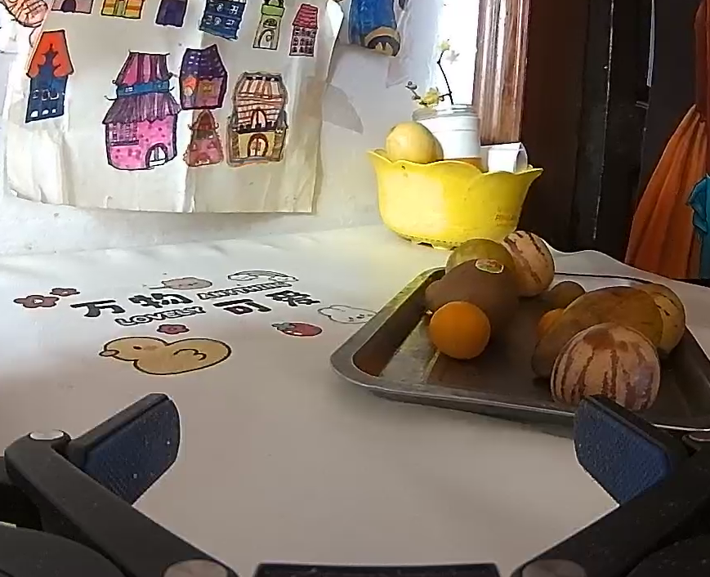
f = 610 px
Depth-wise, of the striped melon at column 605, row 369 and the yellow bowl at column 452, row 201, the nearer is the striped melon.
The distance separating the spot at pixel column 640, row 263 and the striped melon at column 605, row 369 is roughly 35.5 inches.
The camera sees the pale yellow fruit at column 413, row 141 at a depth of 25.7 inches.
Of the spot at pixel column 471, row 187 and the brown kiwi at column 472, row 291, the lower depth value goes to the brown kiwi at column 472, row 291.
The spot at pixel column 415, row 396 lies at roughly 11.2 inches from the camera.
